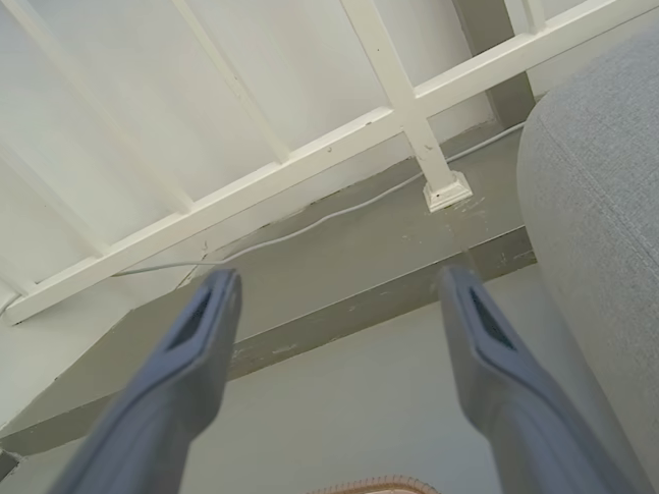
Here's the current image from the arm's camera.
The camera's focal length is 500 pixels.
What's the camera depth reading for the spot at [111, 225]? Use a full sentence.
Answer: From the lens, the spot at [111, 225] is about 1050 millimetres away.
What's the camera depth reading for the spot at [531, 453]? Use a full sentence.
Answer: From the lens, the spot at [531, 453] is about 69 millimetres away.
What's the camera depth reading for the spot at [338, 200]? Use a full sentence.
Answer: From the lens, the spot at [338, 200] is about 997 millimetres away.
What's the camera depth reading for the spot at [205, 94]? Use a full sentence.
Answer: From the lens, the spot at [205, 94] is about 951 millimetres away.
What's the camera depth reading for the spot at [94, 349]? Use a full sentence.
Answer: From the lens, the spot at [94, 349] is about 1047 millimetres away.
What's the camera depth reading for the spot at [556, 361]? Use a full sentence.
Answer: From the lens, the spot at [556, 361] is about 592 millimetres away.
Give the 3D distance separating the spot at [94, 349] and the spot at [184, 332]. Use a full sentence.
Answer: The straight-line distance between the spot at [94, 349] and the spot at [184, 332] is 1085 millimetres.
